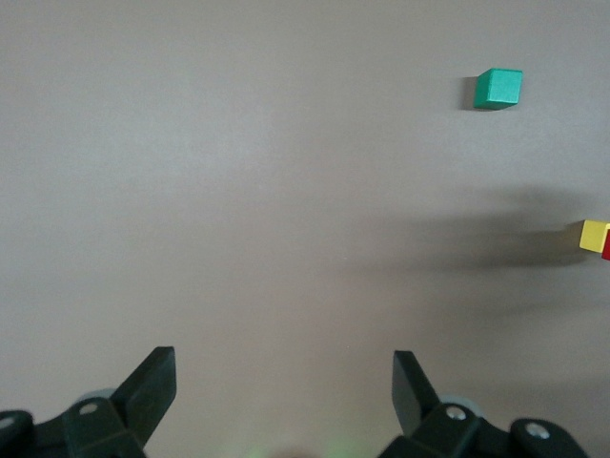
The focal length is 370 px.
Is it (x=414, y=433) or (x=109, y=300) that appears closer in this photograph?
(x=414, y=433)

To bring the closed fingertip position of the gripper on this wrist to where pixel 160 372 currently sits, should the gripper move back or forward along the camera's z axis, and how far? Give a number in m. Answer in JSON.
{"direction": "back", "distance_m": 0.027}

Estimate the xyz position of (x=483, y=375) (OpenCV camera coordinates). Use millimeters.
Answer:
(326, 264, 680)

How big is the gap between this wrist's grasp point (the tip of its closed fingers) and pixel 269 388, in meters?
0.58

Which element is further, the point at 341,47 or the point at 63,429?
the point at 341,47

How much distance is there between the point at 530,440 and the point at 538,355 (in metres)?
0.71

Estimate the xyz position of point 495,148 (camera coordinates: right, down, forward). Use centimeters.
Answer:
(31.6, -14.3, 62.0)

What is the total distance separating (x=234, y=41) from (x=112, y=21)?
0.20 m

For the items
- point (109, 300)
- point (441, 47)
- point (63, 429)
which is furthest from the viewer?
point (109, 300)

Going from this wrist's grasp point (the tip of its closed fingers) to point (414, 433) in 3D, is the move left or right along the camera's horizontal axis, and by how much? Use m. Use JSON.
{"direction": "right", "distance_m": 0.040}

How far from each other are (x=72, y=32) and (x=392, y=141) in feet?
1.81

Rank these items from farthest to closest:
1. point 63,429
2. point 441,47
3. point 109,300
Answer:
point 109,300 > point 441,47 > point 63,429

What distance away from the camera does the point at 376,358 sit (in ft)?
2.22

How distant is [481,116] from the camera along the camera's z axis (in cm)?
61.2

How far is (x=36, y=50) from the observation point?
0.60m

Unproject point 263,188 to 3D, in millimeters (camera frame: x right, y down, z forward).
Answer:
(-76, -76, 634)

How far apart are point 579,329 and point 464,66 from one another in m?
0.51

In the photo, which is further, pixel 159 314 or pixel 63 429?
pixel 159 314

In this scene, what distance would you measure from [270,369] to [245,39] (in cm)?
57.5

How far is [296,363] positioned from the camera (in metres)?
0.68

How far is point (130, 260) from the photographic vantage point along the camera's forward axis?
657 mm

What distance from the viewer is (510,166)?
0.62 meters

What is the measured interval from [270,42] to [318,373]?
1.909 ft

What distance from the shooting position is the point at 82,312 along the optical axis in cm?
67.2

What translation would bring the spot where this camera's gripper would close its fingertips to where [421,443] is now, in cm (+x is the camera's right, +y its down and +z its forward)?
(4.0, -0.8, -7.0)

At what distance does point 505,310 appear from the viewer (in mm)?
661

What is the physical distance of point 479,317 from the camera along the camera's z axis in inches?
26.12
